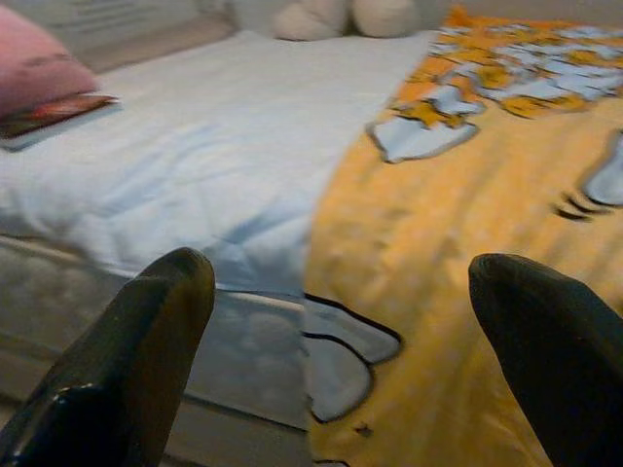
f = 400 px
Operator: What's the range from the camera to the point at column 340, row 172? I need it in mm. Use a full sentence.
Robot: The range from the camera to the point at column 340, row 172 is 430 mm.
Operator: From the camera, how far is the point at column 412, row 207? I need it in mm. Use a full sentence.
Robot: The range from the camera to the point at column 412, row 207 is 370 mm.
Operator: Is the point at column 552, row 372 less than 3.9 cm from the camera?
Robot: Nope
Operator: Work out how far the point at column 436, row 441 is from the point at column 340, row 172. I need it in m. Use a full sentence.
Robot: The real-world distance between the point at column 436, row 441 and the point at column 340, row 172 is approximately 0.279 m.
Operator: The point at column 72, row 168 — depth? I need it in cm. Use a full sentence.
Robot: The point at column 72, row 168 has a depth from the camera of 52.1 cm.
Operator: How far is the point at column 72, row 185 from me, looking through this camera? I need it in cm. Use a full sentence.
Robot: The point at column 72, row 185 lies at roughly 49.9 cm from the camera.
